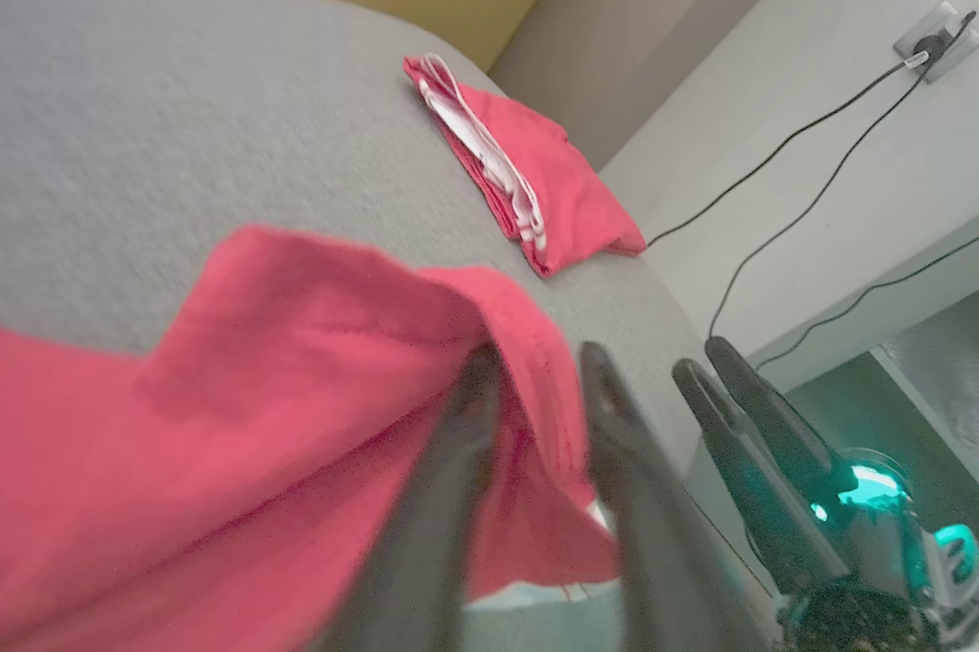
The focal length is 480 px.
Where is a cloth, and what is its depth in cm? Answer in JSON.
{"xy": [533, 210], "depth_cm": 31.0}
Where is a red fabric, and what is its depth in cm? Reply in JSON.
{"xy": [193, 481], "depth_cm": 11.9}
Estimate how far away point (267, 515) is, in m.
0.128
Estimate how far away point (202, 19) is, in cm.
26.1
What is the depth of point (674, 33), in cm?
68.5
